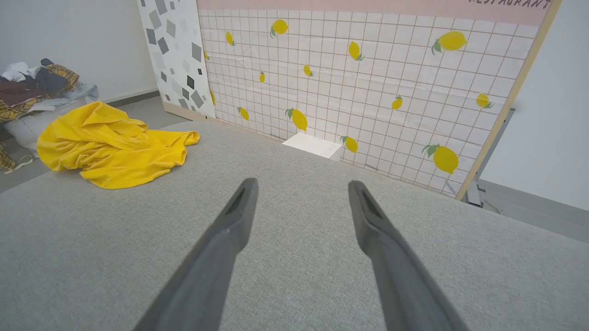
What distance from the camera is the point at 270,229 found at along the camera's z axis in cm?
27.7

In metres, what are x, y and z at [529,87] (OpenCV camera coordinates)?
(0.757, -0.250, 0.700)

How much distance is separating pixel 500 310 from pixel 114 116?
59.9cm

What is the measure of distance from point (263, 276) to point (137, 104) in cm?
204.9

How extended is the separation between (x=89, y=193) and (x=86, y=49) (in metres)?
1.716

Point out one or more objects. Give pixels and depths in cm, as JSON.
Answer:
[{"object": "garment", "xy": [110, 147], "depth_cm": 36.5}]

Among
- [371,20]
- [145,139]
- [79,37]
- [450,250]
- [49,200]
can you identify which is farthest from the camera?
[79,37]

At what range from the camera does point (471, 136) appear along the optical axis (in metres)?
0.703

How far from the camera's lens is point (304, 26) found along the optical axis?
82.6 cm

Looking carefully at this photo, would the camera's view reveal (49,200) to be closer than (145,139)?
Yes

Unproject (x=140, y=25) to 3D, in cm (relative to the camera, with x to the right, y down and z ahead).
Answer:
(-113.6, -102.4, 161.3)

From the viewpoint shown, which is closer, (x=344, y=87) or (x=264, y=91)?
(x=344, y=87)

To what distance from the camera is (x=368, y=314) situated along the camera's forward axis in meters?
0.200

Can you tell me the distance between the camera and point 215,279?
2.66 inches

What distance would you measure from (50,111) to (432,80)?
1.621 m

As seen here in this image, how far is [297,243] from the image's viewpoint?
0.262 metres

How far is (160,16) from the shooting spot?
1.189m
